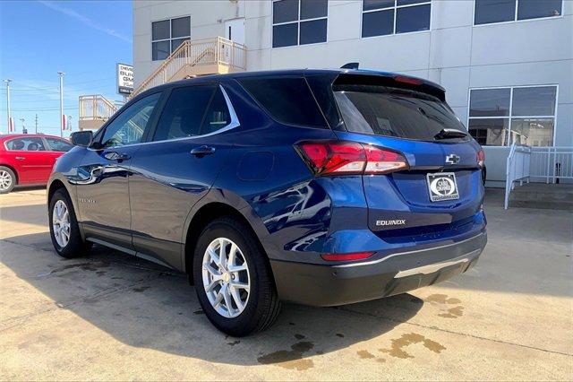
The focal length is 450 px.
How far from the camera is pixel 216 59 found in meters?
15.1

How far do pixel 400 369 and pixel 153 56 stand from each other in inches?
743

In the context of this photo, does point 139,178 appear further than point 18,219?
No

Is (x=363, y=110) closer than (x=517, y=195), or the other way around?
(x=363, y=110)

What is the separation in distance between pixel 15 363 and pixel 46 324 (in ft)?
1.93

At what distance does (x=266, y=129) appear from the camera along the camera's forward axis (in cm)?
296

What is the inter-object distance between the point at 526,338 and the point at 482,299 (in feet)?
2.61

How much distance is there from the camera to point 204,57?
51.2ft

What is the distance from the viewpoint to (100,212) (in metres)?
4.43

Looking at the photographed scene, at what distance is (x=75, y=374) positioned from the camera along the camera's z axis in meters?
2.64

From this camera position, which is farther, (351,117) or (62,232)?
(62,232)

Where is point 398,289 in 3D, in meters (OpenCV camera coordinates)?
(0.69, 0.60, 2.76)

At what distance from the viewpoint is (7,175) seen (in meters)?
11.9

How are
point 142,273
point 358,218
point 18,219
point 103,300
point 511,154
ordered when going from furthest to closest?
point 511,154 → point 18,219 → point 142,273 → point 103,300 → point 358,218

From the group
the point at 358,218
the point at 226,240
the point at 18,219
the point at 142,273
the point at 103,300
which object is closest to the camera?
the point at 358,218

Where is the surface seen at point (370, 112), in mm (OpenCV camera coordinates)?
(531, -497, 2844)

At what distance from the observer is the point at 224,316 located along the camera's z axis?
3.14 metres

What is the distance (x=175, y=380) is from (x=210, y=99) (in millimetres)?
2057

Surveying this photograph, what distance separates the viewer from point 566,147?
10891 millimetres

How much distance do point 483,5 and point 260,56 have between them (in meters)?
7.43

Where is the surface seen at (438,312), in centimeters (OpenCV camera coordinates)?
(123, 98, 362)

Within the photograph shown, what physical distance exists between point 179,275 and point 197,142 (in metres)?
1.78

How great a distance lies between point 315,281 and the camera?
8.51 feet
